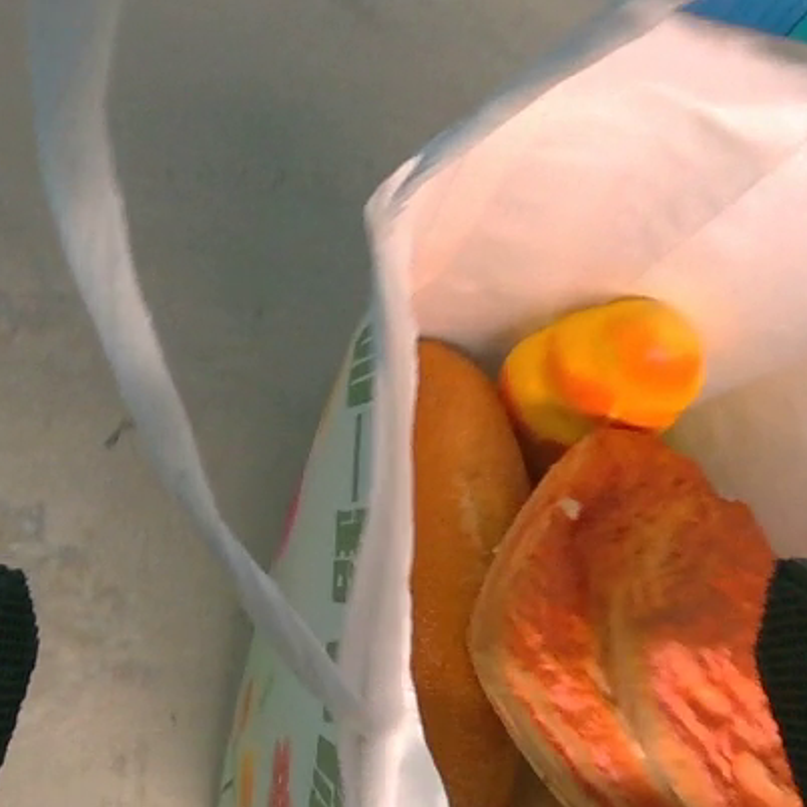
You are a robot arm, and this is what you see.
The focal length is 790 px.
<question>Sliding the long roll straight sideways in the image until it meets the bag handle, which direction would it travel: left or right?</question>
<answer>left</answer>
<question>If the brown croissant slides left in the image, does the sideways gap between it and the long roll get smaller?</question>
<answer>yes</answer>
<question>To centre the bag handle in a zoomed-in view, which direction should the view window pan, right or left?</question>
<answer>left</answer>
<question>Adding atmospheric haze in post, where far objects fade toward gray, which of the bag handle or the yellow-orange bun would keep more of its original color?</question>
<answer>the yellow-orange bun</answer>
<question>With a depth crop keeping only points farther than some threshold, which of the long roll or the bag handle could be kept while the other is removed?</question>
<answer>the bag handle</answer>
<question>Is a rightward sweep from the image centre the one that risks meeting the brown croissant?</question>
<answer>yes</answer>
